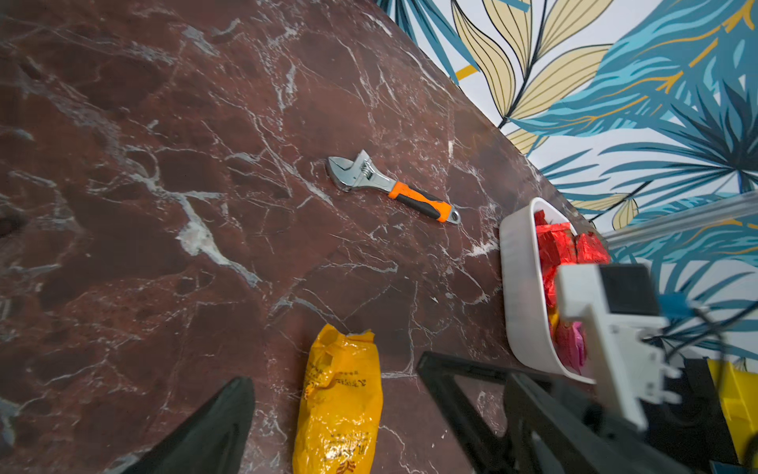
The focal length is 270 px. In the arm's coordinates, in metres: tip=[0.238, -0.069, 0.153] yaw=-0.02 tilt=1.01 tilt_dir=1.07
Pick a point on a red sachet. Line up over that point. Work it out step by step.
Red sachet: at (590, 251)
Going straight down, the gripper lands at: (266, 366)
Offset right in the picture: about 0.407 m
Offset up in the picture: about 0.134 m
Picture right, in the arm's axes = (cos(yaw), sin(yaw)) = (cos(-0.02), sin(-0.02)) = (1.000, -0.020)
Picture up, in the arm's axes = (-sin(yaw), cos(yaw)) = (0.020, 1.000)
Move = offset right * picture right + offset up * picture up = 0.407 * (1.000, -0.020) + 0.134 * (0.020, 1.000) = (0.410, 0.126) m
Target = tip + move = (0.238, -0.069) + (0.410, 0.126) = (0.648, 0.057) m
Distance to move = sqrt(0.410^2 + 0.126^2) = 0.429 m
Lined up before the move (within 0.02 m)? 0.429 >= 0.02, so no
